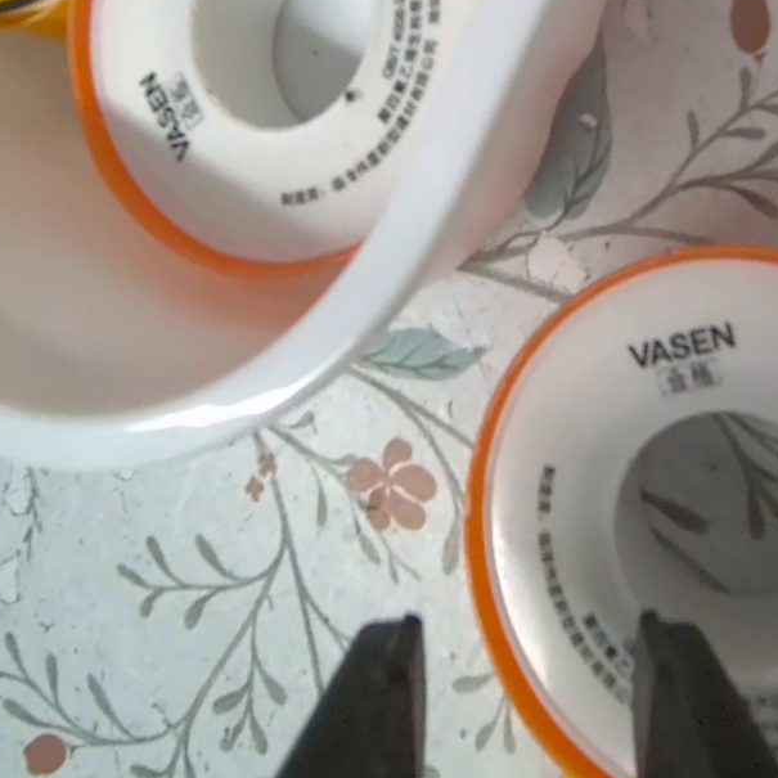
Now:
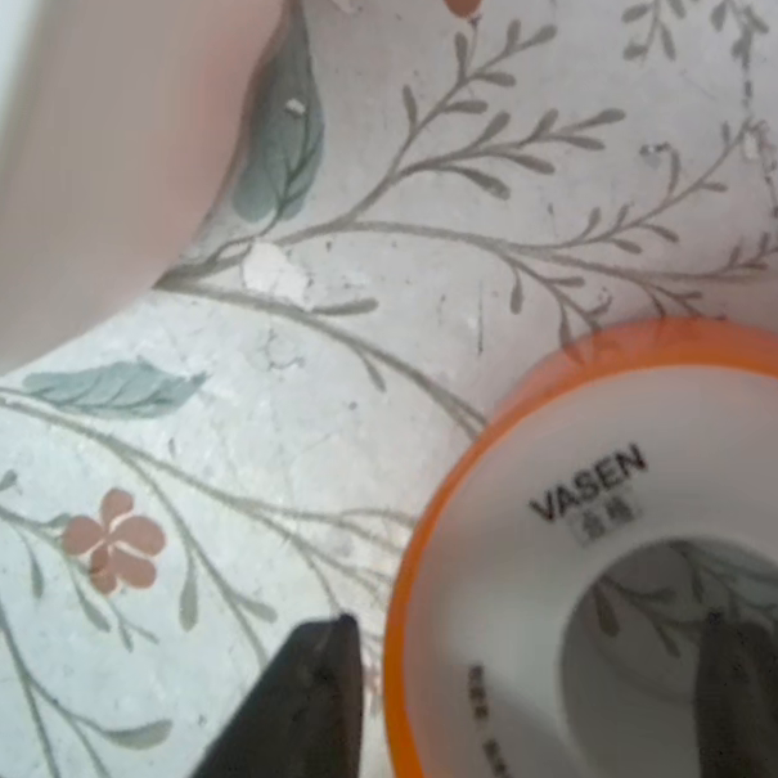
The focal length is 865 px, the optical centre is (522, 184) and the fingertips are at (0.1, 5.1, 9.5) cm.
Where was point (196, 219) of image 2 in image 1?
[502, 212]
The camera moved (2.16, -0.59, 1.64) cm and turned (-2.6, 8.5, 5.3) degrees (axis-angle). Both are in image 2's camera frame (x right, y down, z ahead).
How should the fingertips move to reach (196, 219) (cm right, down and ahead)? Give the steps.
Match in image 1: (502, 212)
Lens distortion: small
Without the rotation = (502, 212) rotated by (2.6, -8.5, -5.3) degrees = (373, 181)
Disparity in x = 373 − 196 = 177 px
Pixels from centre = 373 − 522 = -149 px
Depth = (focal length × move right − pixels from centre × move ahead) / disparity = (865 × 2.16 − (-149) × 1.64) / 177 = (1868.4 − (-244.36)) / 177 = 2112.76 / 177 = 11.9 cm
Right of the camera = (x − centre x) × depth / focal length = (196 − 522) × 11.9 / 865 = -4.5 cm
Down from the camera = (y − centre y) × depth / focal length = (219 − 184) × 11.9 / 865 = 0.5 cm
From the fingertips = (right, down, depth) − fingertips = (-4.5, 0.5, 11.9) − (0.1, 5.1, 9.5) = (-4.6, -4.6, 2.4) cm
Would the fingertips close on that exact spot? no
